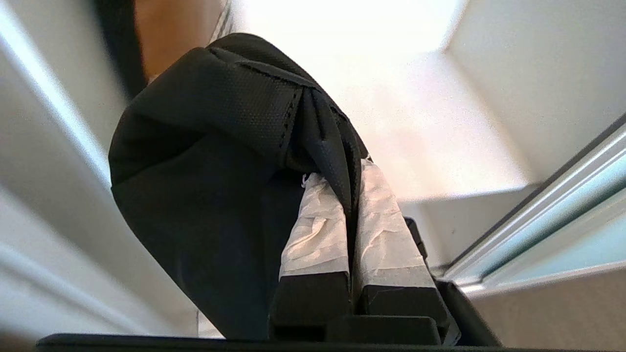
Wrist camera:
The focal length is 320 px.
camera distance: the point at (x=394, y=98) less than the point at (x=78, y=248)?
No
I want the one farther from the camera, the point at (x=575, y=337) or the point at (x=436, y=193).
The point at (x=575, y=337)
